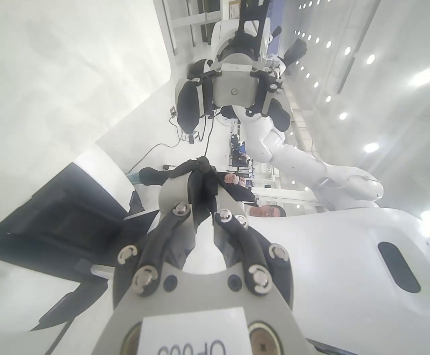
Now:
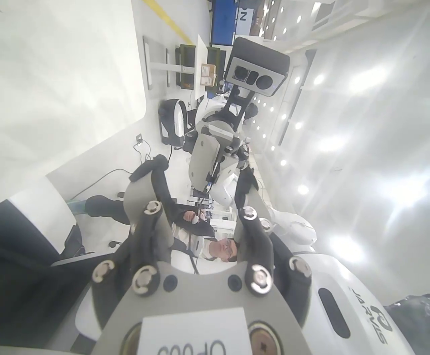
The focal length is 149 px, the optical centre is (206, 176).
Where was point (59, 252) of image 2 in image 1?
[127, 211]
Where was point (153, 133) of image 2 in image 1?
hidden
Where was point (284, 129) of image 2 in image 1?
[347, 69]
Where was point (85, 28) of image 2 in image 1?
out of view
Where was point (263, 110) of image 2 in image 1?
[315, 48]
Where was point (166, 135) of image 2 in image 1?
hidden
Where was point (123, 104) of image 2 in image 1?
[147, 65]
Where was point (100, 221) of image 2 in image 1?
[153, 189]
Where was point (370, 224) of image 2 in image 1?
out of view
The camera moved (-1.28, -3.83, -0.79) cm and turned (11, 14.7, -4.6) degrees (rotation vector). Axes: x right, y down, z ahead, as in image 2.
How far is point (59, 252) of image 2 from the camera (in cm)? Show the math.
In image 1: (127, 211)
Lens distortion: small
Corrected for the turn = (127, 211) rotated by (-11, -14.7, 4.6) degrees = (55, 244)
Shift in y = 244 - 252 = -8 px, too small to triangulate
Depth ~ 60.3 cm
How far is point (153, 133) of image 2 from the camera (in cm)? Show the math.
In image 1: hidden, so can't triangulate
Depth ~ 218.3 cm
